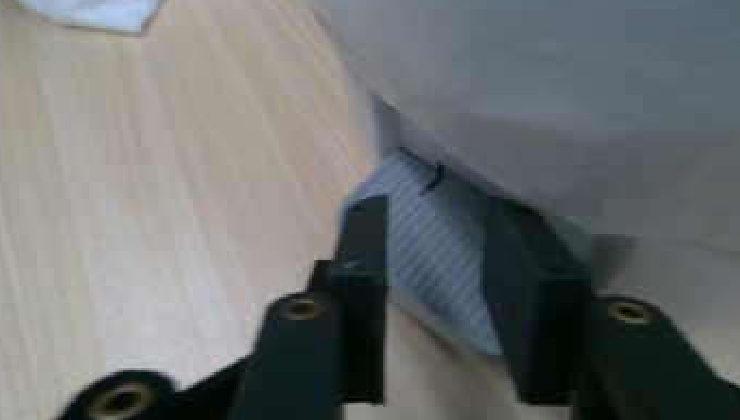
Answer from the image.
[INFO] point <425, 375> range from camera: 14.6cm
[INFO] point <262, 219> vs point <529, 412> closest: Point <529, 412>
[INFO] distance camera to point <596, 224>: 7.4cm
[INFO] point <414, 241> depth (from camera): 12.7cm
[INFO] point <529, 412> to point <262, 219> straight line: 11.0cm
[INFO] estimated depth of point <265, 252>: 16.9cm
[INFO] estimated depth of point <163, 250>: 17.2cm
